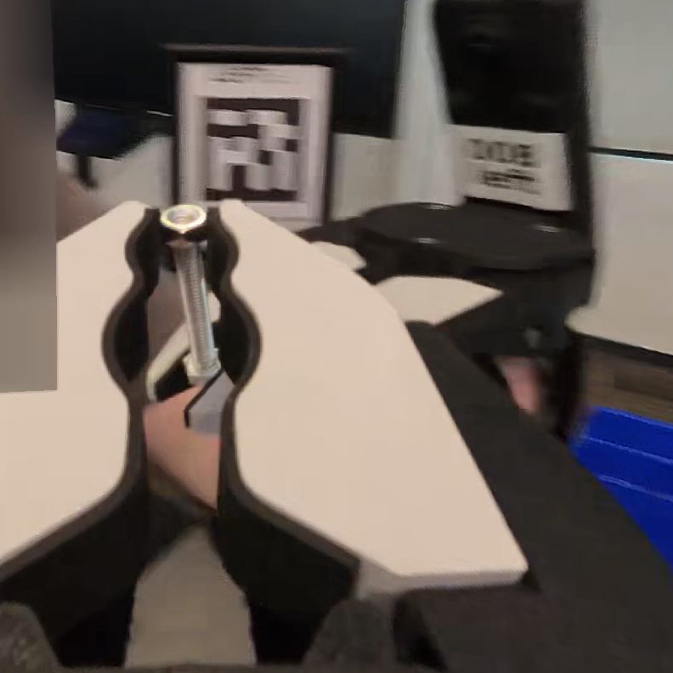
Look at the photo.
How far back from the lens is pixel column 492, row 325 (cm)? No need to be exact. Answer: It's about 19 centimetres away.
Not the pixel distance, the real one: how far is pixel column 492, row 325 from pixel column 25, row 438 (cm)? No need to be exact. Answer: Somewhere around 14 centimetres.
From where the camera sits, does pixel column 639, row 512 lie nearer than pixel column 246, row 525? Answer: No.
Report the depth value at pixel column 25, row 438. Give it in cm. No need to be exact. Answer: Maybe 7 centimetres.
